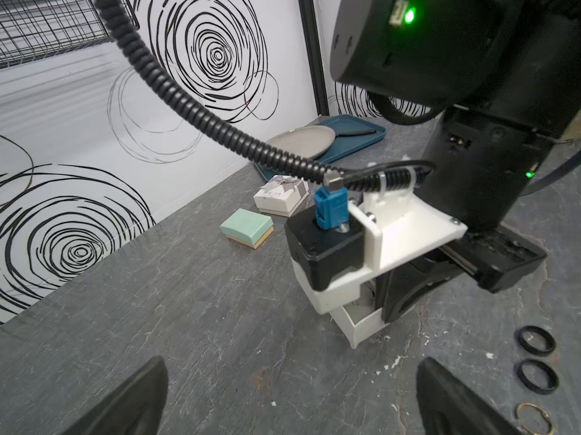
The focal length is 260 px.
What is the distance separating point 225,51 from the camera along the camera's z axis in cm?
62.6

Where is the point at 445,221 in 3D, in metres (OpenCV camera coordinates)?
(0.086, 0.002, 0.143)

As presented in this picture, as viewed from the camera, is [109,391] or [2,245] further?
[2,245]

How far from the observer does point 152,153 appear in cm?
57.9

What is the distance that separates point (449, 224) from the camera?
14.1 cm

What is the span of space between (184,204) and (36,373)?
1.261 ft

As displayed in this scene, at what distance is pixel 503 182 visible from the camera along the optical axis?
134 millimetres

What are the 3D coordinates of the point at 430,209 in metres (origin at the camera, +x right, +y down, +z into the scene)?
(0.082, -0.005, 0.150)

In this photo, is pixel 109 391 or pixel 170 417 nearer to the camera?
pixel 170 417

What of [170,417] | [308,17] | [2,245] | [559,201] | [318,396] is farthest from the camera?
[308,17]

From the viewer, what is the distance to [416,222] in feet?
0.47

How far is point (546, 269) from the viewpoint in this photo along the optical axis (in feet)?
0.88

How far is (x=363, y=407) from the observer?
8.64 inches

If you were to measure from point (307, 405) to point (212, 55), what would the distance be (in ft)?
2.19

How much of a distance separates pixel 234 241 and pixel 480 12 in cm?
40.5

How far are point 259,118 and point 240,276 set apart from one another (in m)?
0.49

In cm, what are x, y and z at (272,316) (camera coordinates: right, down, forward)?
(-2.2, 11.3, 31.3)

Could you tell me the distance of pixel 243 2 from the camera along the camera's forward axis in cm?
62.0

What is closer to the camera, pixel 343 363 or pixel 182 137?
pixel 343 363

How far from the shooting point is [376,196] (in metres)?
0.13

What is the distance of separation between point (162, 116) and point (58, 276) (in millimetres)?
369

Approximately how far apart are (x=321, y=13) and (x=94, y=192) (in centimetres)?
72.2

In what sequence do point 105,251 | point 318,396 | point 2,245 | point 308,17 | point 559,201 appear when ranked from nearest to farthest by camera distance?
1. point 318,396
2. point 559,201
3. point 2,245
4. point 105,251
5. point 308,17
